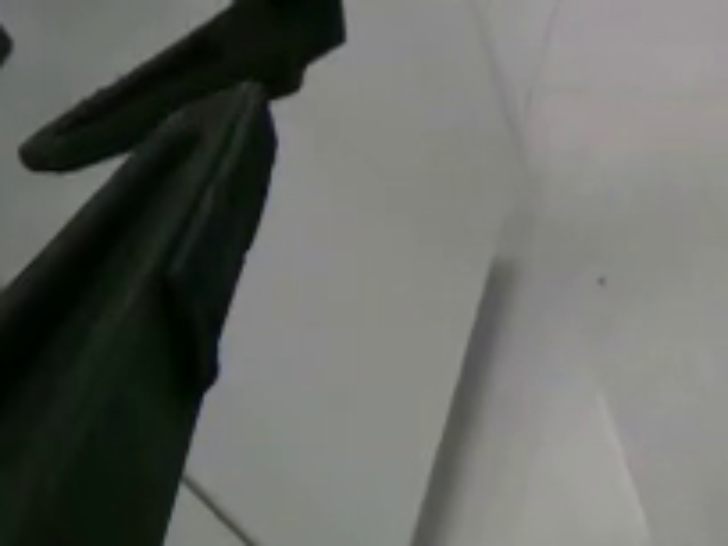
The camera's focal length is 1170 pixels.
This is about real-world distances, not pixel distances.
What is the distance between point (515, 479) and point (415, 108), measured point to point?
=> 29.9cm
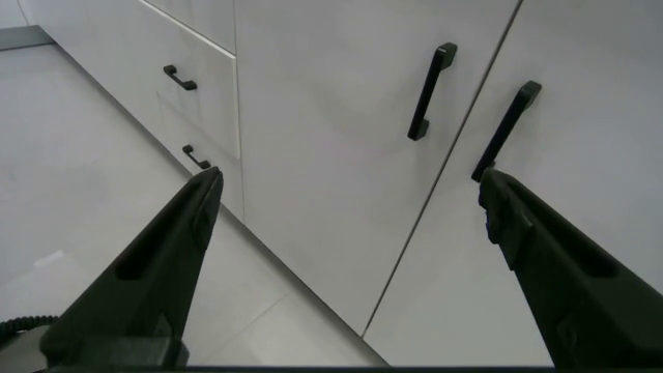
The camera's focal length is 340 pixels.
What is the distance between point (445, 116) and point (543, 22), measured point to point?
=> 11.1cm
